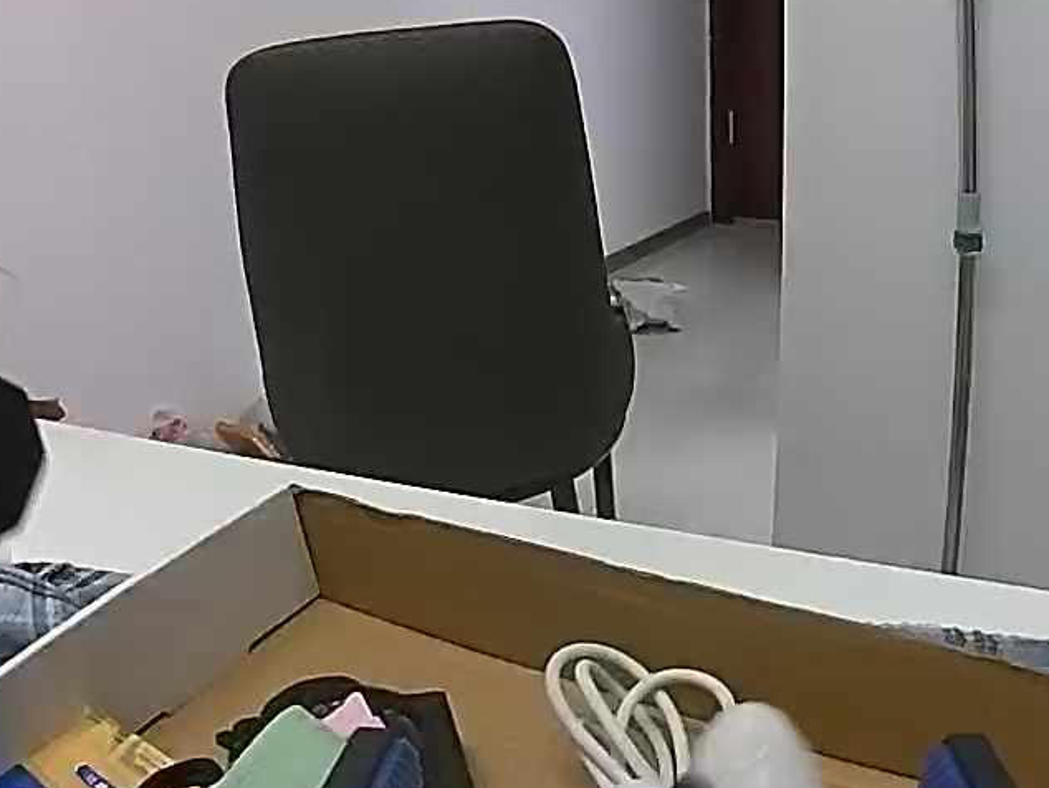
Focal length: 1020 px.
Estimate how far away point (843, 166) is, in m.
1.220
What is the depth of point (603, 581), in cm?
25.1
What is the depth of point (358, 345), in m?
1.006
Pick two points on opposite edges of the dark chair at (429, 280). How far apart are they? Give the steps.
Physical span ≈ 38.2 cm
Edges: (250, 309), (603, 253)
Apparent span = √((603 − 250)² + (309 − 253)²) = 357 px
